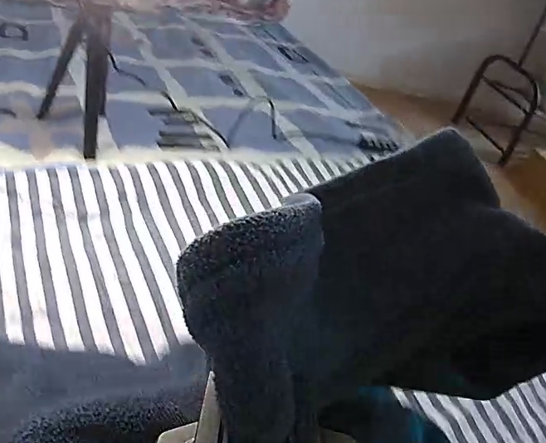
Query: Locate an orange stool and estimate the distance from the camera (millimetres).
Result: I don't see an orange stool.
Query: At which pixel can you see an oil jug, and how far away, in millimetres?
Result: There isn't an oil jug in this view.
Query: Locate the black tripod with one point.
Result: (95, 85)
